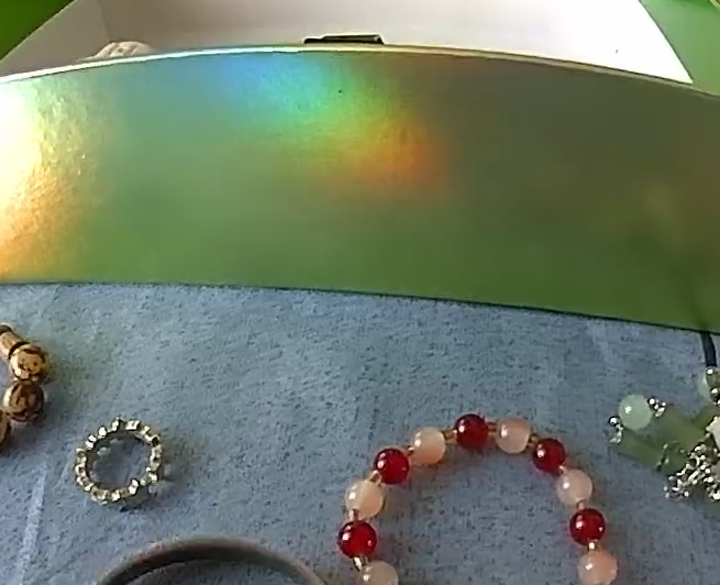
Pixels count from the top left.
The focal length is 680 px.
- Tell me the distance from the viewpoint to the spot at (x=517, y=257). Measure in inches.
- 6.7 inches
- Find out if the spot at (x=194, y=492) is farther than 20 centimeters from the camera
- No
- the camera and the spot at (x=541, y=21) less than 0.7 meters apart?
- Yes
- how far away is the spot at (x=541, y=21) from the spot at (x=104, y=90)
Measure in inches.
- 9.3 inches
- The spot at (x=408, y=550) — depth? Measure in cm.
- 13.3 centimeters
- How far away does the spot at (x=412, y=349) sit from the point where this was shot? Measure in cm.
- 17.4 centimeters
